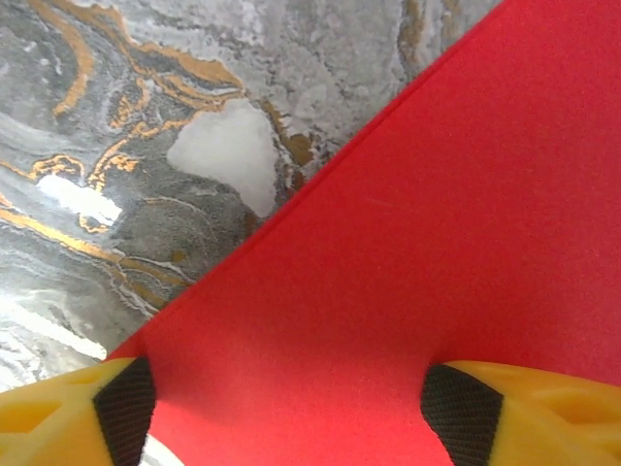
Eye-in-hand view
**What's the sideways correction so the jaws line up with the red sheet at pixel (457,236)?
[1] left by 30 millimeters [2] right by 30 millimeters**
2

**From the camera, how far is the red sheet?
[1] 215 millimeters [2] 76 millimeters [3] 128 millimeters [4] 363 millimeters**
2

**How far should the fingers shift up or down, in the wrist frame, to be in line with the red sheet?
[1] up by 36 millimeters [2] down by 36 millimeters**
1

